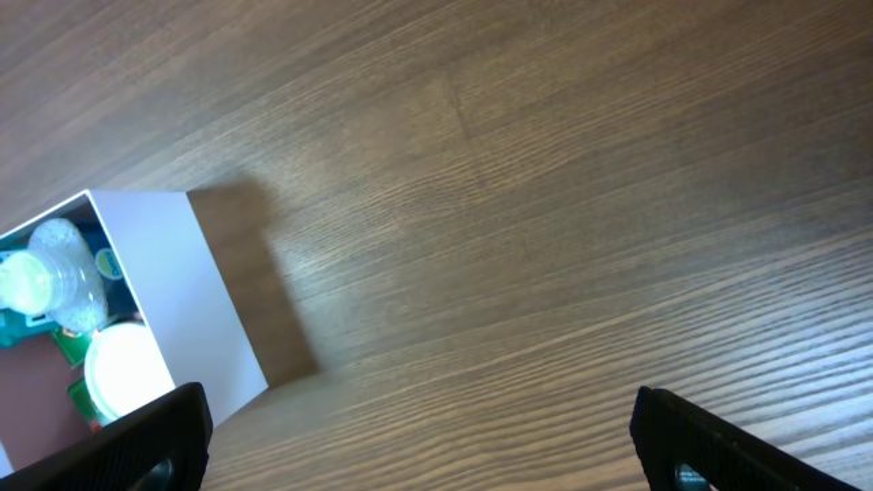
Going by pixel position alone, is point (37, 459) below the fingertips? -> Yes.
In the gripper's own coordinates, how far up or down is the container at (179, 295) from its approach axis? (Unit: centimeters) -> The gripper should go 10.5 cm down.
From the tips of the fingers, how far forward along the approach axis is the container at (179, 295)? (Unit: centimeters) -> The container at (179, 295): 21.9 cm.
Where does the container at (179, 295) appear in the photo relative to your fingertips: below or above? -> The container at (179, 295) appears above the fingertips in the photo.
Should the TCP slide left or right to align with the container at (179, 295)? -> Left for the container at (179, 295).
